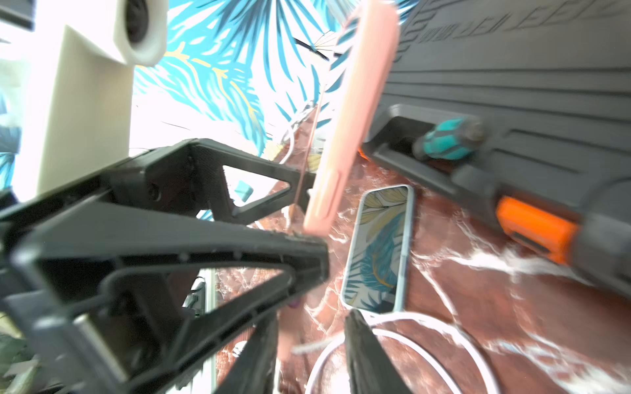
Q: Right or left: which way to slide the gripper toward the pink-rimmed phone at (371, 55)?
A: right
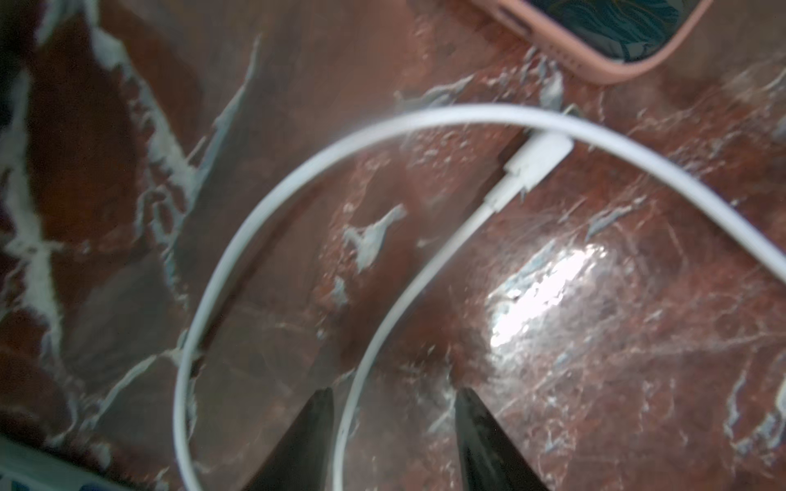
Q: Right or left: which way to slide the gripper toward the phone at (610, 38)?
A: right
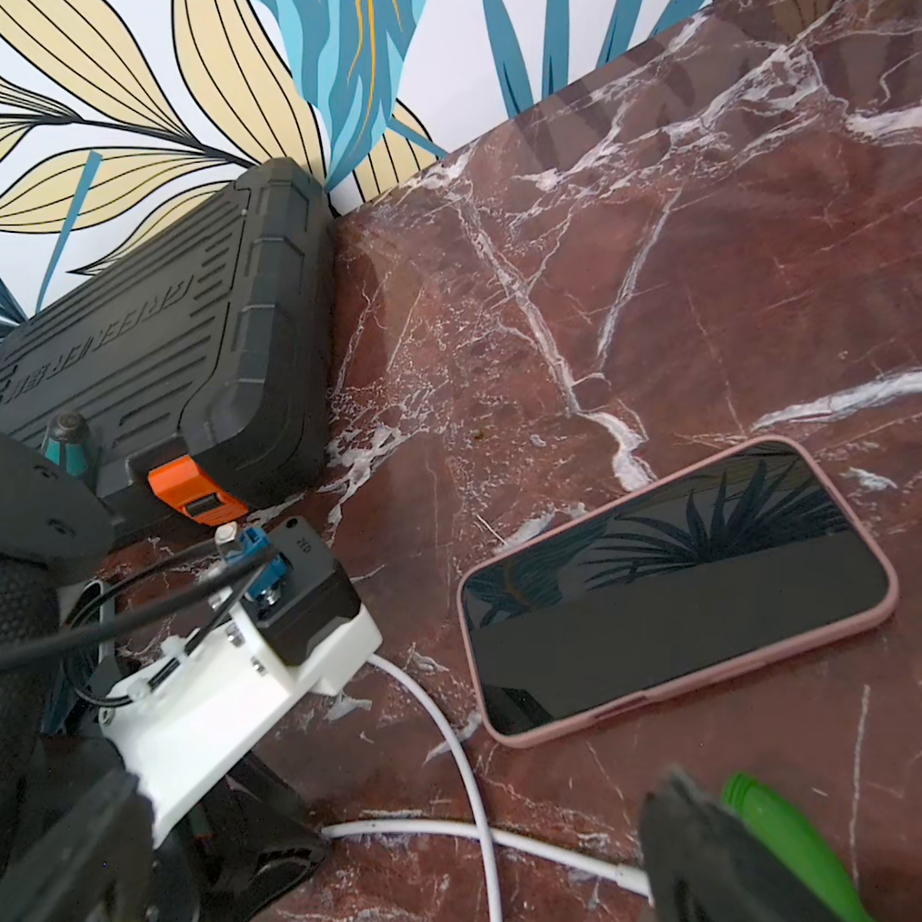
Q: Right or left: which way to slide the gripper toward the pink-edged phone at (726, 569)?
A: right
